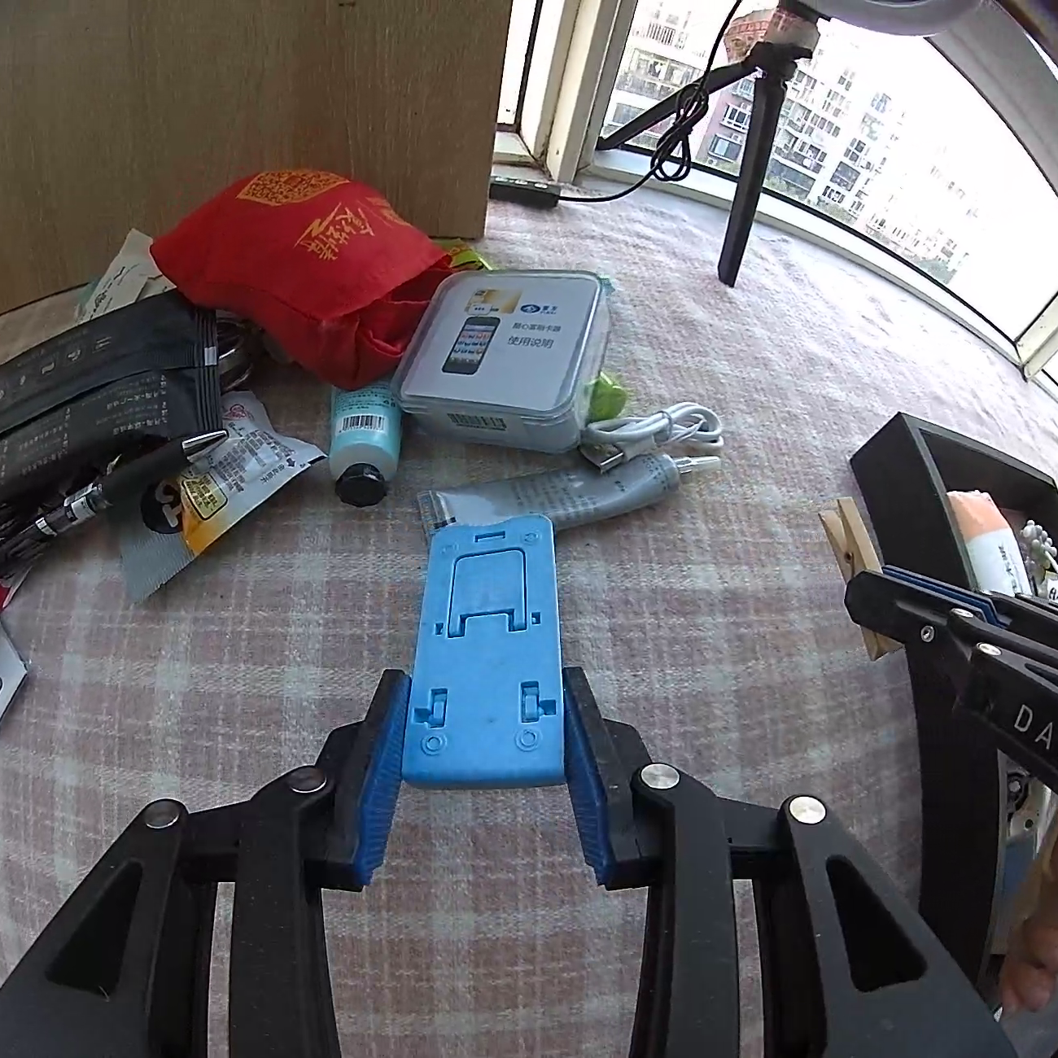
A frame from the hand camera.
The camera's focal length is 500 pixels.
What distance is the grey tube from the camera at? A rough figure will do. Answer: Approximately 18 cm.
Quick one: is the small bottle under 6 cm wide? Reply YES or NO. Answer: YES.
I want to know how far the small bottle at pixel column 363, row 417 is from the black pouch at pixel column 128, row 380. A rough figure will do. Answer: roughly 9 cm
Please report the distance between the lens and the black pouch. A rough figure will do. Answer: About 14 cm.
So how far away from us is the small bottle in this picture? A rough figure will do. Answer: 17 cm.
